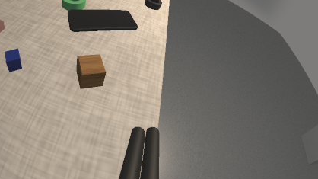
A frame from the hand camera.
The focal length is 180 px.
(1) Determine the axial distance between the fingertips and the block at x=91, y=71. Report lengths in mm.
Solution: 127 mm
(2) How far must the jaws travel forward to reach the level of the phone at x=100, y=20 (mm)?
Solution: 269 mm
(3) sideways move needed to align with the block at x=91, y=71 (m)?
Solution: left: 0.082 m
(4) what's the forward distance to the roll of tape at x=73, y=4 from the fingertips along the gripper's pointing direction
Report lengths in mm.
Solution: 264 mm
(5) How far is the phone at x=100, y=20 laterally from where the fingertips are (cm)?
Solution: left: 11.3 cm
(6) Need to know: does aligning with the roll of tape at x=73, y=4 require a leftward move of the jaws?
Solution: yes
